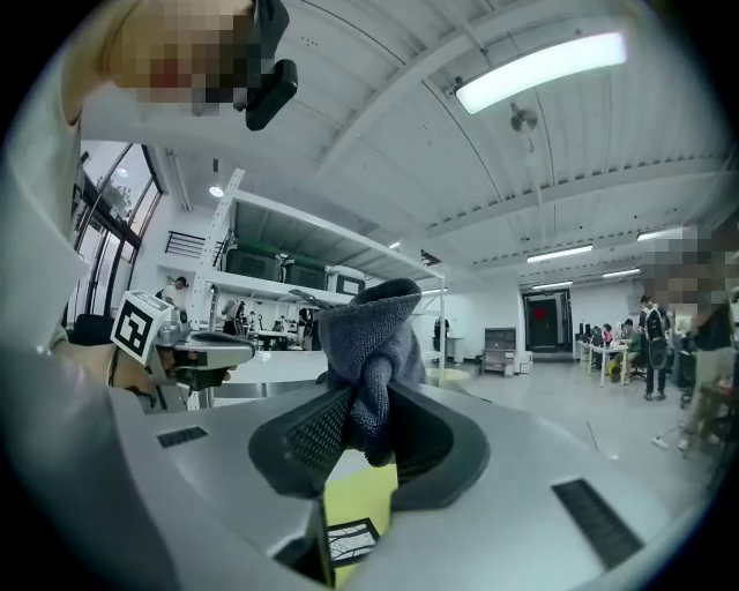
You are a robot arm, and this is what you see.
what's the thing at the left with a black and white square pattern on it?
it's a white block with a black and white square marker on it, attached to a handheld device.

If you measured straight from the spot at (x=311, y=150) to the cloth at (x=370, y=346) with a ruler, what would you get?
Roughly 202cm.

Can you tell if the cloth at (x=370, y=346) is more than 4cm away from the camera? Answer yes or no.
Yes.

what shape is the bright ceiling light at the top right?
it's a long, narrow bar that looks slightly curved.

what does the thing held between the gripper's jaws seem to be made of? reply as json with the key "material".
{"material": "fabric"}

Does the gap between the lens and the spot at (x=507, y=232) exceed 500cm? Answer yes or no.
No.

